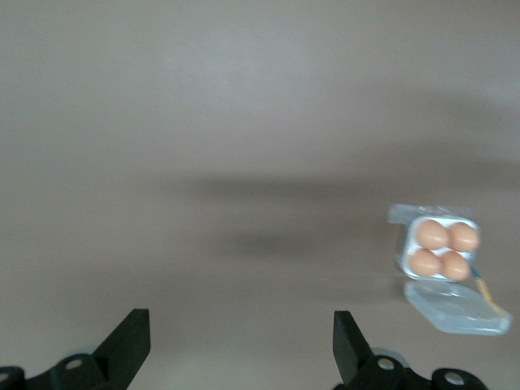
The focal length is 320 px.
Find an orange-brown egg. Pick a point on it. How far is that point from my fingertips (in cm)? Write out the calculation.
Where the fingertips would meet: at (242, 317), depth ≈ 16.4 cm
Orange-brown egg: at (423, 263), depth ≈ 45.4 cm
Ahead = object depth - fingertip depth = 45.4 - 16.4 = 29.0 cm
Right of the fingertips ≈ 24.4 cm
Down from the fingertips ≈ 3.2 cm
Straight-line distance = √(ahead² + right² + down²) = √(29.0² + 24.4² + 3.2²) = 38.0 cm
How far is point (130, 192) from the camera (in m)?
0.45
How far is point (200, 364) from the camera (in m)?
0.54
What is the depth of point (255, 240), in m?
0.48
